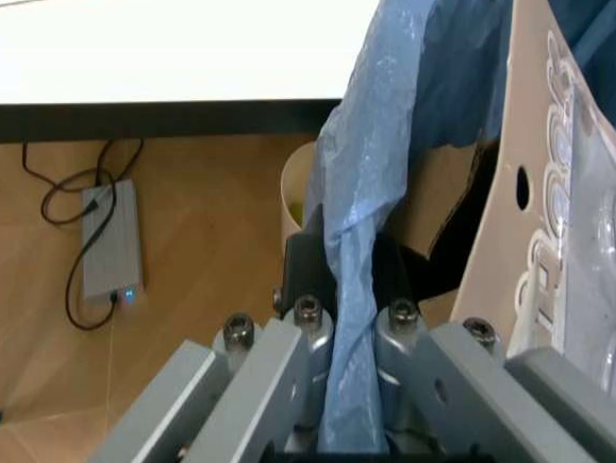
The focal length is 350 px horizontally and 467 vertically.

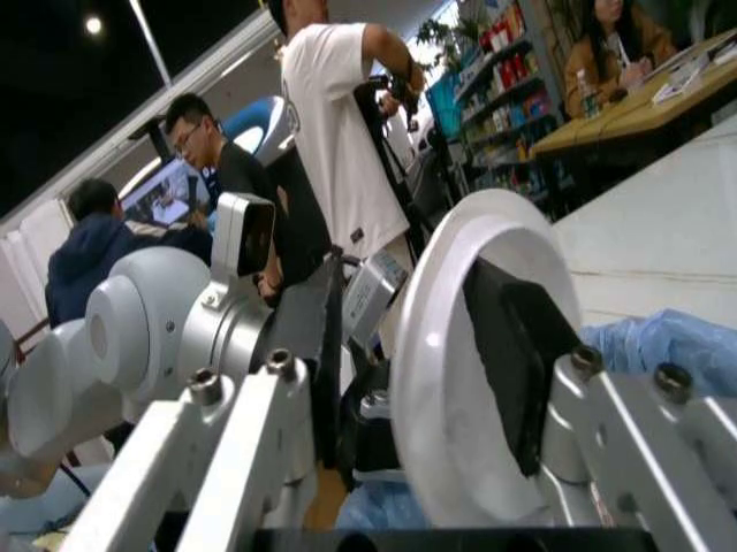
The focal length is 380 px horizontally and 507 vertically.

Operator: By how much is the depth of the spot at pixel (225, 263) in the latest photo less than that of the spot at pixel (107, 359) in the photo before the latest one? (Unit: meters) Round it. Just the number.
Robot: 0.59
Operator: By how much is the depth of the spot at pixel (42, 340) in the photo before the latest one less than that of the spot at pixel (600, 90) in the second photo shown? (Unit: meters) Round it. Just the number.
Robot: 0.95
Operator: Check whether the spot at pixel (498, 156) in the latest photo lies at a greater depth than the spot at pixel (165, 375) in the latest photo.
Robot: yes
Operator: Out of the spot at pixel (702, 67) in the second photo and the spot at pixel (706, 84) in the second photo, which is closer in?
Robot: spot at pixel (706, 84) in the second photo
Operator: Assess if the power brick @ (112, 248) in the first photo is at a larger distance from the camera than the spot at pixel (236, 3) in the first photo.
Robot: yes
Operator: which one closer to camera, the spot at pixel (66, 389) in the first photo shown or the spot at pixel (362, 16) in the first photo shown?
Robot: spot at pixel (362, 16) in the first photo shown
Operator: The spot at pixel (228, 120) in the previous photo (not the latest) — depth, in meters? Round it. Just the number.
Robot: 0.23
